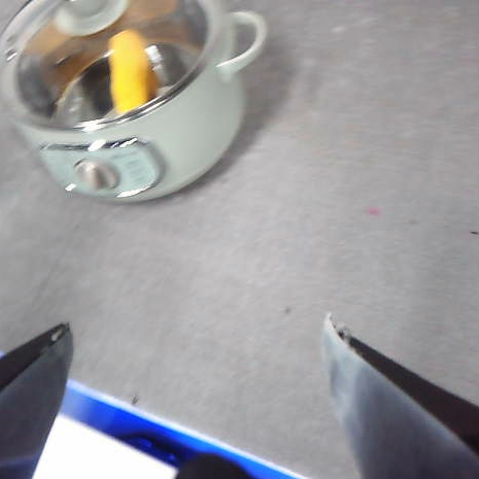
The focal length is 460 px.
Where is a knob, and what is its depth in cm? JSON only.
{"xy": [95, 174], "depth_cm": 43.9}
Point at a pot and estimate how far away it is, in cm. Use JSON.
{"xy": [48, 66], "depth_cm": 52.3}
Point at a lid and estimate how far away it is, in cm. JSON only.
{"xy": [76, 64], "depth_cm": 55.2}
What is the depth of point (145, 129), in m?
0.41
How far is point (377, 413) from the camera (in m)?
0.10
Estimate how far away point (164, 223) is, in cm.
50.2
